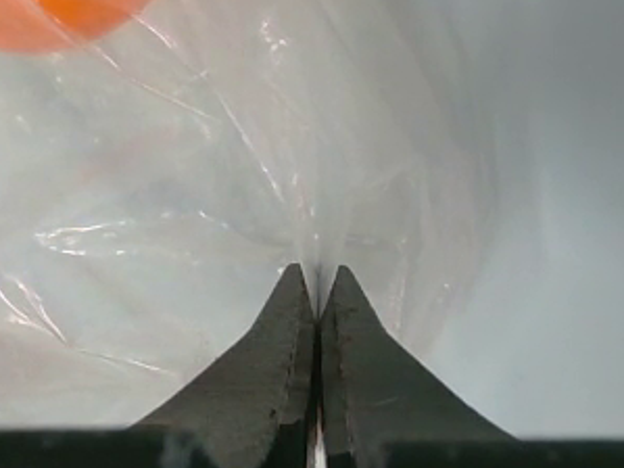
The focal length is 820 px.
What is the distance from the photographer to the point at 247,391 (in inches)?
3.51

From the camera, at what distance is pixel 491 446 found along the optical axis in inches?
1.17

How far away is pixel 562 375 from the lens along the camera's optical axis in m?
0.20

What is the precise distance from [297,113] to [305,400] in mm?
104

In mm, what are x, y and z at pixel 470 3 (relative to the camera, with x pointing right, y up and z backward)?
(32, 48, -162)

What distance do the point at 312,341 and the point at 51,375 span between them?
0.14 m

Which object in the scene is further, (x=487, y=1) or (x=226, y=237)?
(x=226, y=237)

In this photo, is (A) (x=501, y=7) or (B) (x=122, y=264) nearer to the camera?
(A) (x=501, y=7)

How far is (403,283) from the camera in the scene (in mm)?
192

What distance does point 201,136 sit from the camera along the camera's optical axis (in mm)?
194

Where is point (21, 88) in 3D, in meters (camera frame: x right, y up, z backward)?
(-0.075, 0.038, -0.201)

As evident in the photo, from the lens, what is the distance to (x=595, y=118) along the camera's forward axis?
0.523 feet

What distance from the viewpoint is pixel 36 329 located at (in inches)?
8.81

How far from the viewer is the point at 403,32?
169mm

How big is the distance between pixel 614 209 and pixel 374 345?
0.09 m

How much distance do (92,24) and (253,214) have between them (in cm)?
5.8
